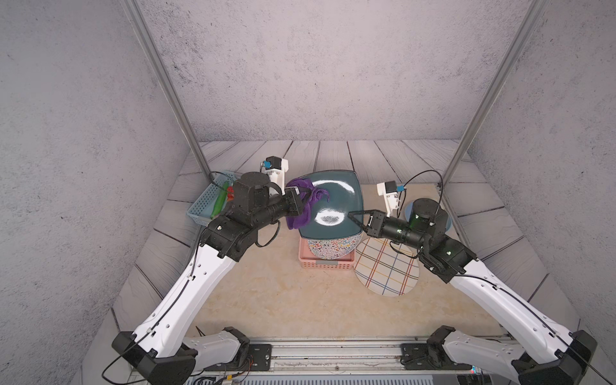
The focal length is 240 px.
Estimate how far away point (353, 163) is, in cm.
117.9
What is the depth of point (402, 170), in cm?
121.7
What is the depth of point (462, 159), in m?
1.12
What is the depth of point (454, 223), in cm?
110.3
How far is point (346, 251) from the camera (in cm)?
90.8
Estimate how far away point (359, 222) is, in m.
0.64
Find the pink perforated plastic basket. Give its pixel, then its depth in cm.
(307, 258), 97.0 cm
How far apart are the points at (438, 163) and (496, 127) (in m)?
0.29
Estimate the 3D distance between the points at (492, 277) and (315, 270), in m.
0.59
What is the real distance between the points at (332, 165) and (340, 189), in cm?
54.5
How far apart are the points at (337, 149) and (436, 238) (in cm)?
69.9
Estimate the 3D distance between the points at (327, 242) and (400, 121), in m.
0.59
